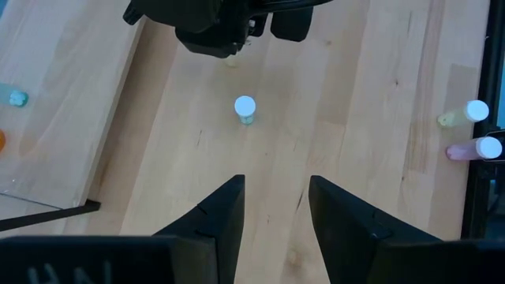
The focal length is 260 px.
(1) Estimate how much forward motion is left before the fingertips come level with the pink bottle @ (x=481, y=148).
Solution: Approx. 20.1 cm.
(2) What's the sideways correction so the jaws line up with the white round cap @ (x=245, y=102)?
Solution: From here, 2.3 cm left.
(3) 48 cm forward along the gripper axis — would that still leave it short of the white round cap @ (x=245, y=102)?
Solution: Nope.
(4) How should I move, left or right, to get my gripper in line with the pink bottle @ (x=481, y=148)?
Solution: For the pink bottle @ (x=481, y=148), it's right.
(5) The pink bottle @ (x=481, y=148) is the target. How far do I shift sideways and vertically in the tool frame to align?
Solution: It's 27.4 cm right and 5.7 cm down.
